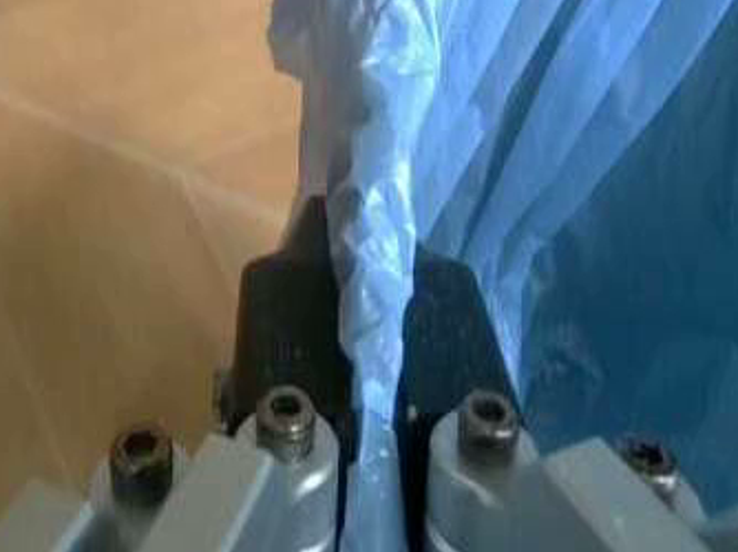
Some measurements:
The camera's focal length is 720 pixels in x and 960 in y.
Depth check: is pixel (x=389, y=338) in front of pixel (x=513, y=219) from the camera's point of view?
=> Yes.
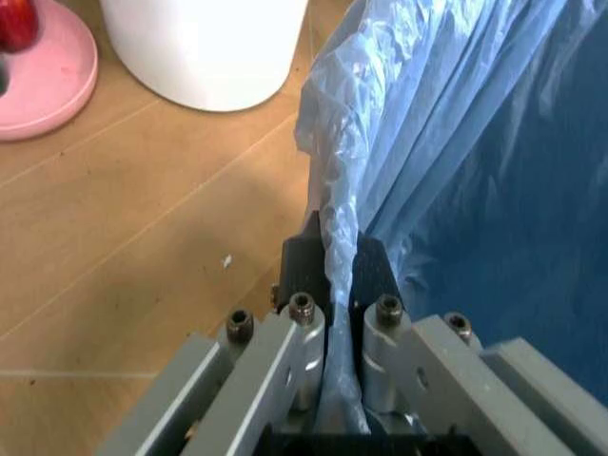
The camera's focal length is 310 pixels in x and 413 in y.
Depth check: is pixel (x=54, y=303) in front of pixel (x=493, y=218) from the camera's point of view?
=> No.
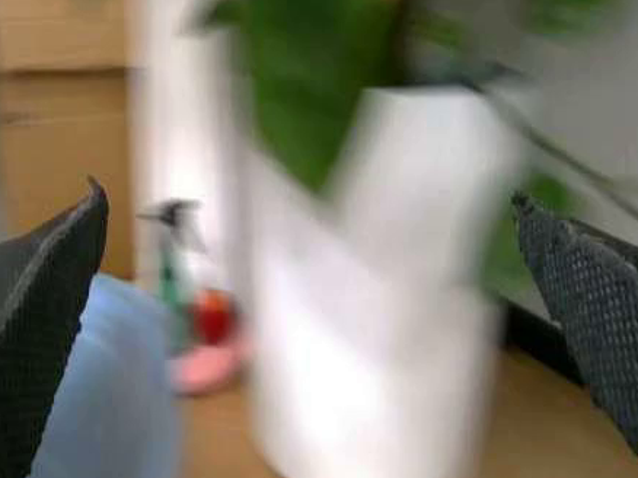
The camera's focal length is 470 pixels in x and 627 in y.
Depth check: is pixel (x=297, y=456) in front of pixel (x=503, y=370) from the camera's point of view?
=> Yes.
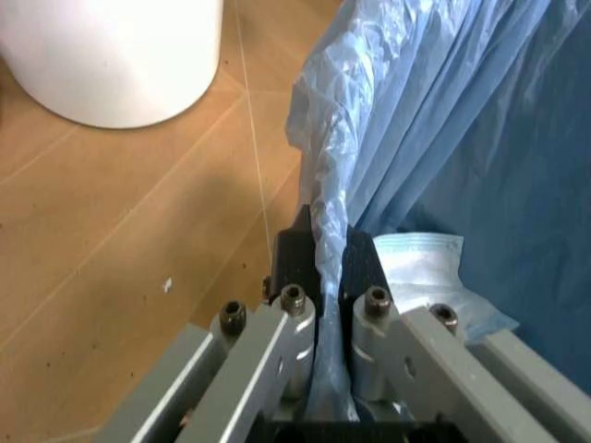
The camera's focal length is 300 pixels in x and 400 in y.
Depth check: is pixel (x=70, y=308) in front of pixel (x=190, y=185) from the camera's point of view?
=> Yes.
